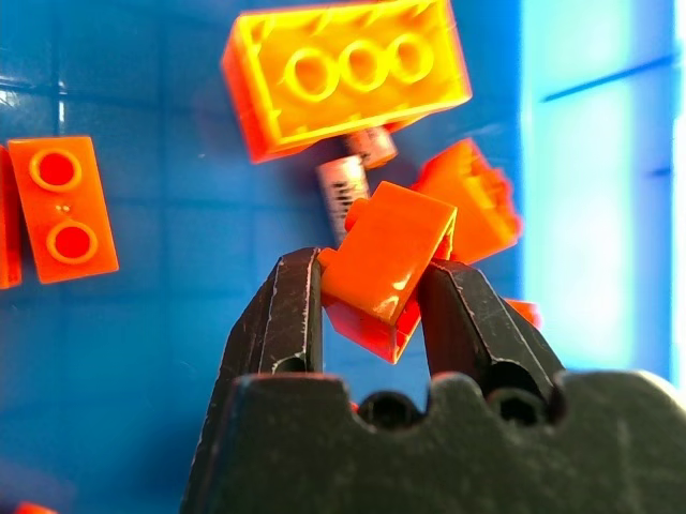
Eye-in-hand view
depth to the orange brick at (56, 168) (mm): 96
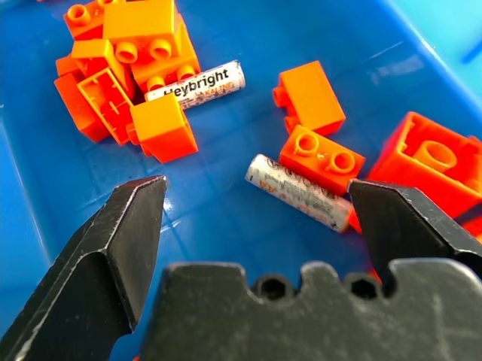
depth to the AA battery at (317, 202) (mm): 120
